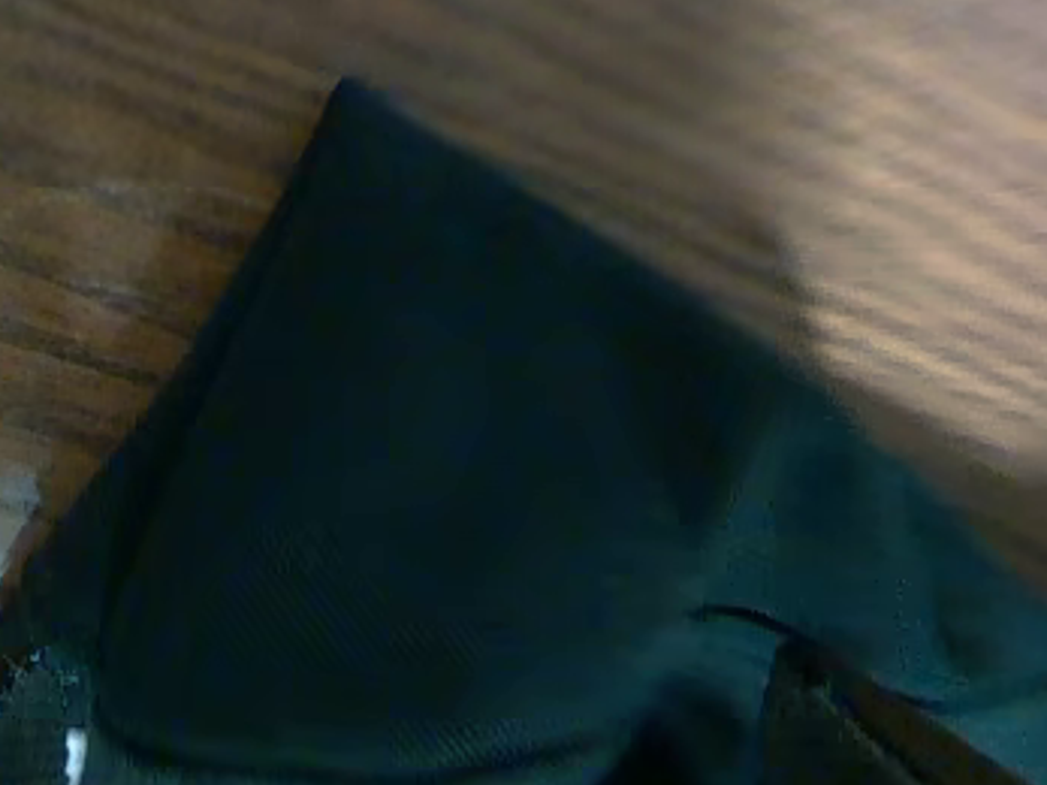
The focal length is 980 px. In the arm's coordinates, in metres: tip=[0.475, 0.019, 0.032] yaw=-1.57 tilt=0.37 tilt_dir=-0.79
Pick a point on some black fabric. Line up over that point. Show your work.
Black fabric: pixel (466, 526)
Going straight down, the gripper lands at: (318, 552)
Offset right in the image ≈ 0.020 m
Offset up in the image ≈ 0.002 m
Image right, in the arm's axes = (cos(yaw), sin(yaw)) = (cos(-1.57), sin(-1.57)) = (0.001, -1.000)
Image up, in the arm's axes = (-sin(yaw), cos(yaw)) = (1.000, 0.001)
Move = offset right · image right + offset up · image up = 0.020 · (0.001, -1.000) + 0.002 · (1.000, 0.001) = (0.002, -0.020) m
New position = tip + move = (0.475, 0.019) + (0.002, -0.020) = (0.477, -0.001) m
Distance to move = √(0.002² + (-0.020)²) = 0.02010 m
Already lined up (within 0.02 m)? 0.02010 ≥ 0.02, so no
